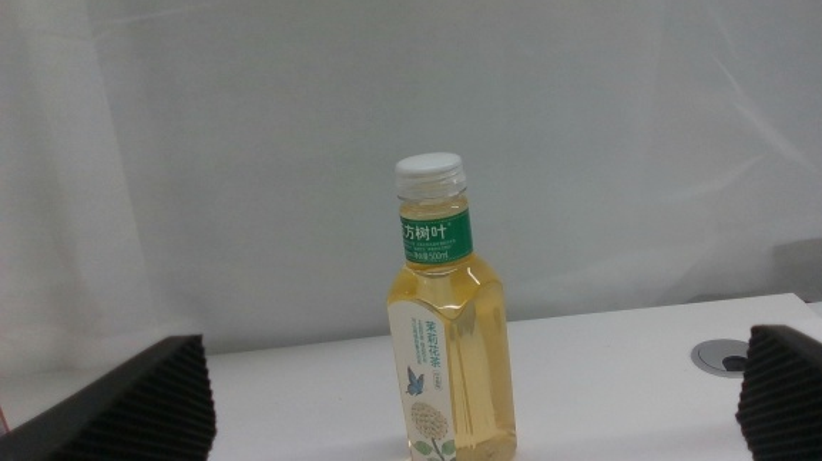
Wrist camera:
The tea bottle seen at 449,374 lies ahead of the gripper tips, along the gripper axis, by 208 millimetres.
Measured sideways from the fingers, the position of the tea bottle seen at 449,374 is 9 millimetres to the left.
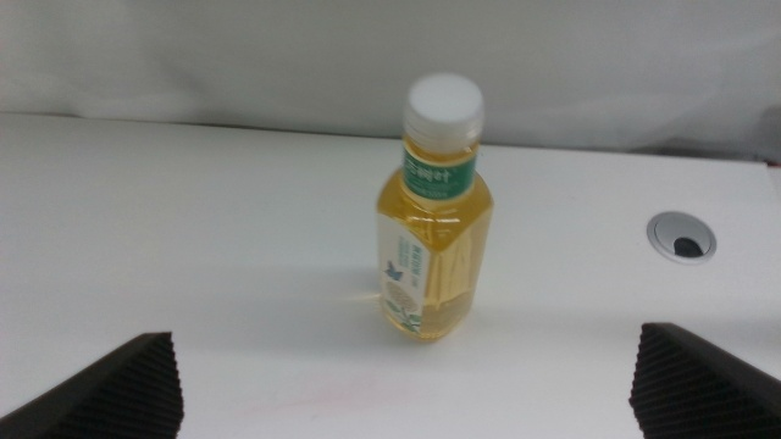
The bottle seen at 436,232 lies ahead of the gripper tips, along the gripper axis, by 184 millimetres.
Measured sideways from the fingers, the position of the bottle seen at 436,232 is 20 millimetres to the right.
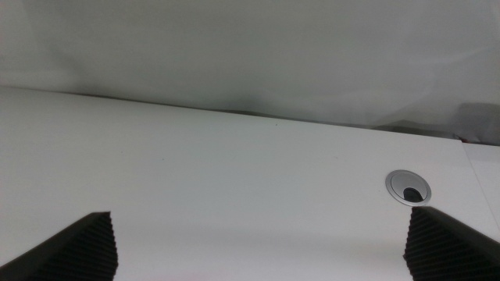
The round metal grommet seen at 407,186 lies ahead of the gripper tips, along the gripper axis, by 296 millimetres.
Measured sideways from the fingers, the position of the round metal grommet seen at 407,186 is 189 millimetres to the right.
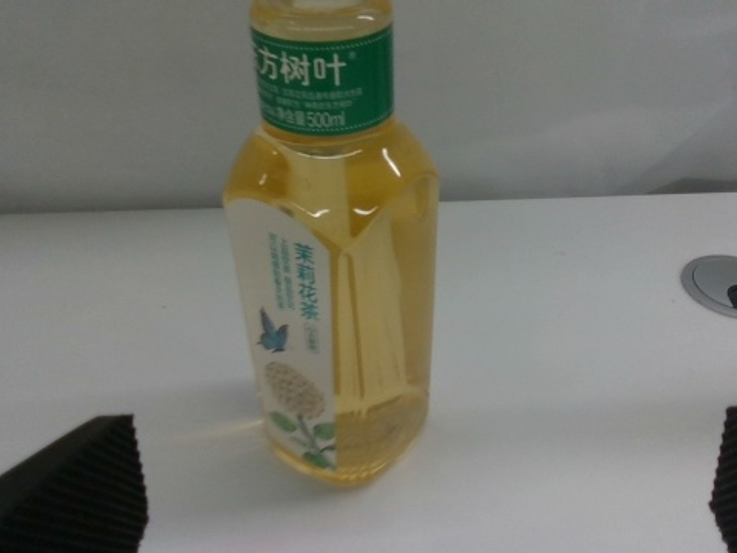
The small grey round grommet seen at 736,288 lies ahead of the gripper tips, along the gripper axis, by 253 millimetres.
Measured sideways from the fingers, the position of the small grey round grommet seen at 736,288 is 174 millimetres to the right.
